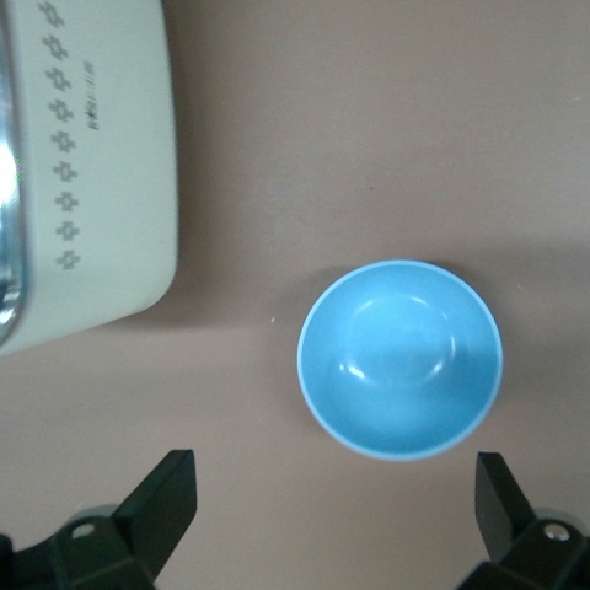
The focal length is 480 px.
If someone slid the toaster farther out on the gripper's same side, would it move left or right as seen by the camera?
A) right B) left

B)

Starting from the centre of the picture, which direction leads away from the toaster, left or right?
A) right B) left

A)

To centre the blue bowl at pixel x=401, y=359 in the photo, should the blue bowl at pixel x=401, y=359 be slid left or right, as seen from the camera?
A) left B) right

A)

